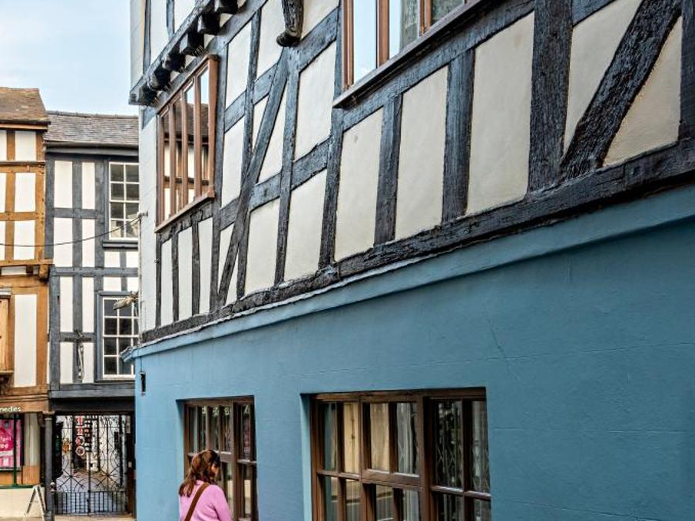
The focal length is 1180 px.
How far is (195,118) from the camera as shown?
35.3ft

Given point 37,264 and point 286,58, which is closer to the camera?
point 286,58

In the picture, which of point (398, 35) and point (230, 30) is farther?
point (230, 30)

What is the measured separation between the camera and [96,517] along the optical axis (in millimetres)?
28093

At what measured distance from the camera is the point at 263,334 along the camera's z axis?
28.4 feet

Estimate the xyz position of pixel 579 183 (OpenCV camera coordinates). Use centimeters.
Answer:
(94, -31, 489)

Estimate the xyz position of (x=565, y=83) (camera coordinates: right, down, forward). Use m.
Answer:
(0.92, -0.74, 5.13)

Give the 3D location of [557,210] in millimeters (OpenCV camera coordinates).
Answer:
(874, -204, 5026)

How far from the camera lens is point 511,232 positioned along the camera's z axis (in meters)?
5.40

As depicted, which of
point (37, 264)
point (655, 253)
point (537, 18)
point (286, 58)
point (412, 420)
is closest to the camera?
point (655, 253)

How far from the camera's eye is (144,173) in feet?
41.5

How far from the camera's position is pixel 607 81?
4833 mm

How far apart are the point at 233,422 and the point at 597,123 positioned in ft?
18.1

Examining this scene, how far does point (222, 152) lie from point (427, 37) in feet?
13.0

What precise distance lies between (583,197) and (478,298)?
3.32 feet

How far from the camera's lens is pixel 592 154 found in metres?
4.86

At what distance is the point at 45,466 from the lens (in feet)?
87.2

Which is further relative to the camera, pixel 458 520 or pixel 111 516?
pixel 111 516

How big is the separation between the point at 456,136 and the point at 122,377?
22445mm

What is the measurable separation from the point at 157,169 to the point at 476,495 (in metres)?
7.18

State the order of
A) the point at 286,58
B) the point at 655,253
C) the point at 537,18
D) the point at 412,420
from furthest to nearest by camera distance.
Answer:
the point at 286,58, the point at 412,420, the point at 537,18, the point at 655,253

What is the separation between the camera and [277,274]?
837 cm

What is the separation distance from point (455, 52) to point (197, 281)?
4.97 meters
